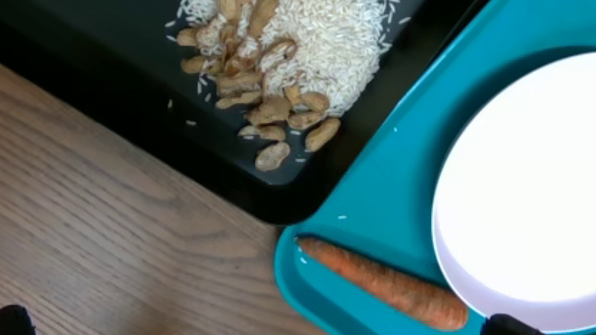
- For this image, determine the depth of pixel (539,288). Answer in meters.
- Depth: 0.35m.
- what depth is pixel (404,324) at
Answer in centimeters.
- Its depth is about 34cm.
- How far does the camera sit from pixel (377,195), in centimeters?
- Roughly 31cm.
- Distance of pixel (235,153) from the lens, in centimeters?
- Looks like 29cm.
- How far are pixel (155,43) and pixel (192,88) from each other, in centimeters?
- Somewhere around 3cm.
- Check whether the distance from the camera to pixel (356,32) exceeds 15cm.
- yes
